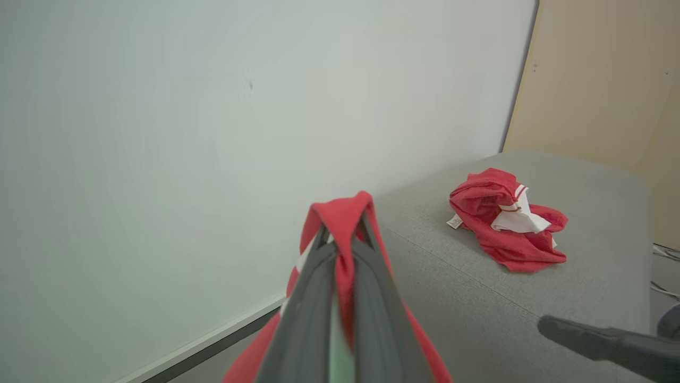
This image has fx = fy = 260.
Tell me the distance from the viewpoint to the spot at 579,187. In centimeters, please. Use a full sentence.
The range from the camera to the spot at 579,187 is 65.7 cm.
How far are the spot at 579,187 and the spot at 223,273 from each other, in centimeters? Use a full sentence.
The Euclidean distance from the spot at 579,187 to the spot at 223,273 measures 90.5 cm.
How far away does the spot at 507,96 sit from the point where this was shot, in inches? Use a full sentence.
The camera is separated from the spot at 507,96 by 47.1 in.
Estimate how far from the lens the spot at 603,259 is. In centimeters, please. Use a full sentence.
From where the picture was taken, the spot at 603,259 is about 42.8 cm away.
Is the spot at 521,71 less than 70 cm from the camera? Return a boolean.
false
